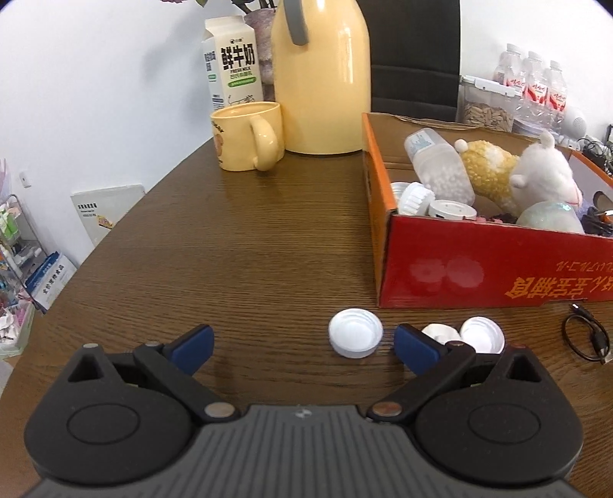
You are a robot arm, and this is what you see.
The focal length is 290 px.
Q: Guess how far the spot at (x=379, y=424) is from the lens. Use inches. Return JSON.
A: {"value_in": 2.2}
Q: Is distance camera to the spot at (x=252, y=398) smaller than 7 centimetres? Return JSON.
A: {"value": false}
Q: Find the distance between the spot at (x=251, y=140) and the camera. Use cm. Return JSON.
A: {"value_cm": 32.3}
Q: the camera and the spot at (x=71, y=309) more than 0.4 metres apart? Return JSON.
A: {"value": false}
